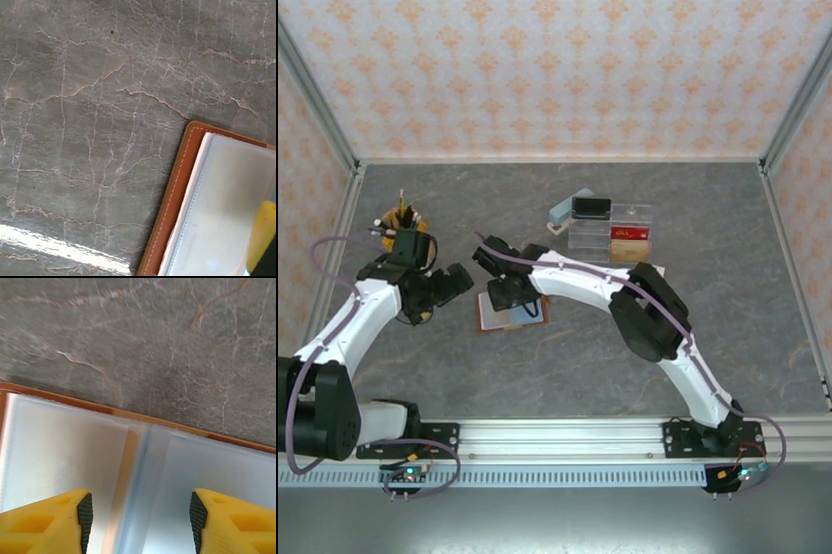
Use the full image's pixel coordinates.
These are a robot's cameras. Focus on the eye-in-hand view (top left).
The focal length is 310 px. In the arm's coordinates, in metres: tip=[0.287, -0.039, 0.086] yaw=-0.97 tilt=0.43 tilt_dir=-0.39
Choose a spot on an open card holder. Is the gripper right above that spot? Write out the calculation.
Open card holder: at (220, 211)
Spot straight below the gripper: (82, 170)
Offset right in the picture ≈ 0.080 m
Offset up in the picture ≈ -0.033 m
Picture right, in the arm's axes = (cos(yaw), sin(yaw)) = (cos(-0.97), sin(-0.97)) = (0.565, -0.825)
Picture up, in the arm's axes = (-sin(yaw), cos(yaw)) = (0.825, 0.565)
Move = offset right · picture right + offset up · picture up = 0.080 · (0.565, -0.825) + (-0.033) · (0.825, 0.565) = (0.018, -0.085) m
Target = tip + move = (0.287, -0.039) + (0.018, -0.085) = (0.305, -0.124) m
Distance to move = √(0.018² + (-0.085)²) = 0.087 m
Lined up (within 0.02 m)? 0.087 ≥ 0.02, so no
